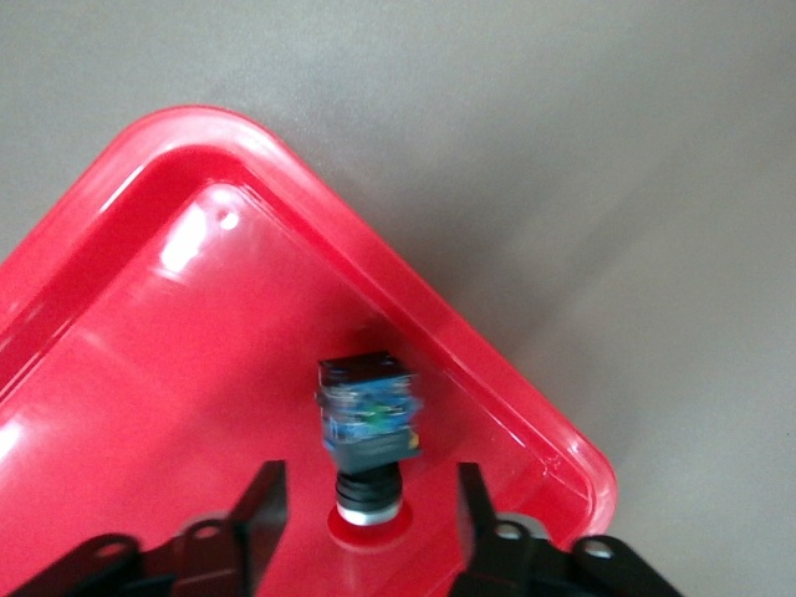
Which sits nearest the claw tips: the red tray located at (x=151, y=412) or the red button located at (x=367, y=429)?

The red button

